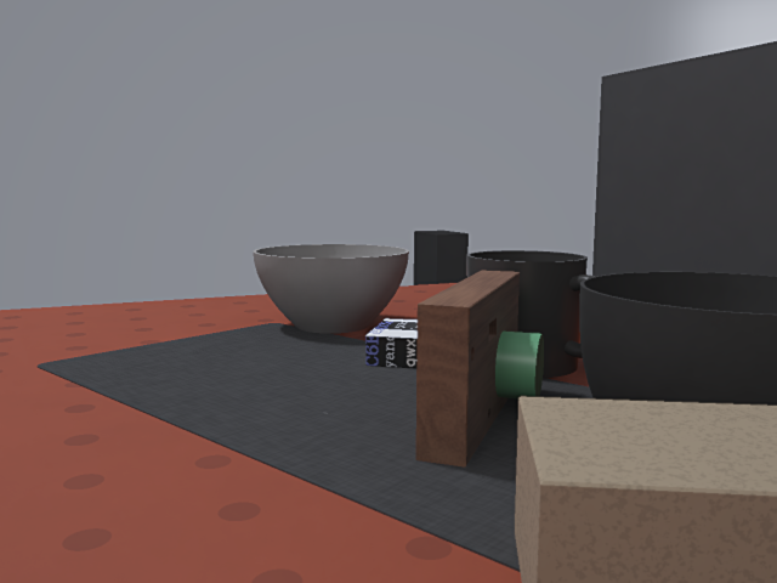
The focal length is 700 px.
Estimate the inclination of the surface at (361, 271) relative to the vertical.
11°
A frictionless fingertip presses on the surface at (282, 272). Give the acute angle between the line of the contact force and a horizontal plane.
13°
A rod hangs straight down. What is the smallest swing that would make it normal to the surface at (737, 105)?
90°
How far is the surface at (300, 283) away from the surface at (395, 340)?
4.7 inches
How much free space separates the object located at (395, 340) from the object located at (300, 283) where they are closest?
1.5 inches
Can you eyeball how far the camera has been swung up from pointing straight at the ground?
82°
